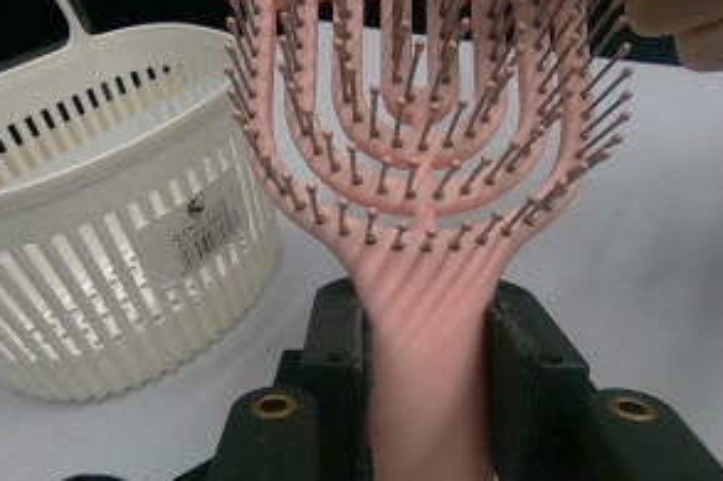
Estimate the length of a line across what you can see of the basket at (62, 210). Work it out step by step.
Actual size ~ 14.6 cm
Edge pixels: (20, 66), (106, 393)
Apparent size = sqrt((106 - 20)**2 + (393 - 66)**2) = 338 px
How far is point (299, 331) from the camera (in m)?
0.244
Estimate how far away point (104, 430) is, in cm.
21.2
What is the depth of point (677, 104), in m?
0.373
